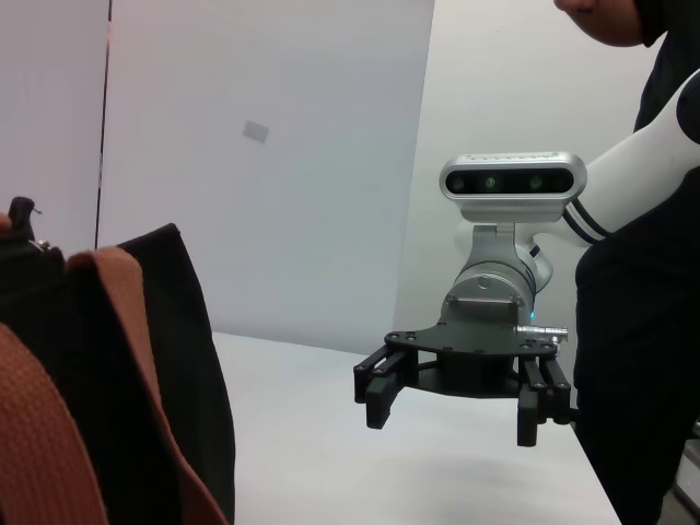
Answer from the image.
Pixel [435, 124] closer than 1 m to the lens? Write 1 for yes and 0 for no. 0
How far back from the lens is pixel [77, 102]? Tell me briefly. The camera sees pixel [77, 102] at a depth of 0.83 m.
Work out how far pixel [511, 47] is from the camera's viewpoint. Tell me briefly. Pixel [511, 47] has a depth from the camera of 1.70 m.
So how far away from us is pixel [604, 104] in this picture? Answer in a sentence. The estimated depth of pixel [604, 104] from the camera is 1.71 m.
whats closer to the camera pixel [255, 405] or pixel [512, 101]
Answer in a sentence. Of the two, pixel [255, 405] and pixel [512, 101], the one nearest the camera is pixel [255, 405].
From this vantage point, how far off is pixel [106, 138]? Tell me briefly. The scene depth at pixel [106, 138] is 0.89 m.
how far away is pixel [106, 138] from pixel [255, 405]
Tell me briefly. Pixel [255, 405] and pixel [106, 138] sit about 0.45 m from each other.
